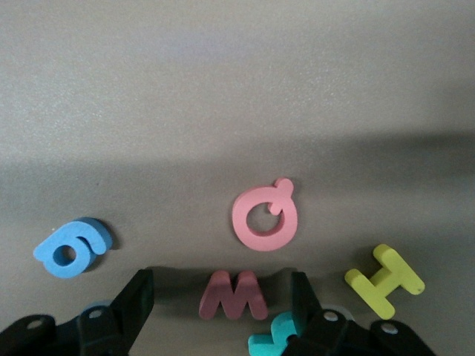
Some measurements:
Query: sideways offset the blue g-like letter seen at (72, 247) vs gripper
Result: Left: 7.2 centimetres.
Query: is the teal letter seen at (271, 337) more right than the gripper fingers
Answer yes or no.
Result: Yes.
Query: In the wrist-mounted camera's picture, how far above or below the tool's aim does the teal letter seen at (271, 337) appear?
Result: Down: 2.4 centimetres.
Query: Up or down in the image to point at the blue g-like letter seen at (72, 247)?
Result: Up.
